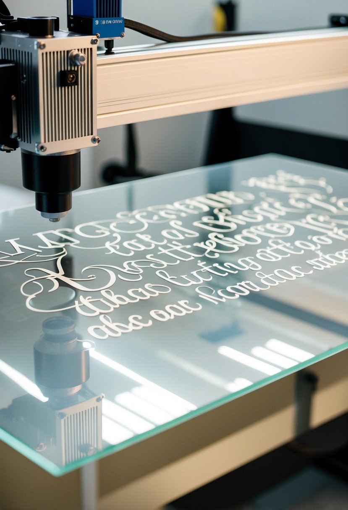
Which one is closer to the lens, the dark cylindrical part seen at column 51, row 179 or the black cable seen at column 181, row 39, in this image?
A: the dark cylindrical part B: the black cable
A
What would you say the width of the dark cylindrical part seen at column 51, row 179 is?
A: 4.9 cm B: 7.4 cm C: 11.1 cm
A
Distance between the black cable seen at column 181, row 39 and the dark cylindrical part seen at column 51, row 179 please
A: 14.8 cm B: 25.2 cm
B
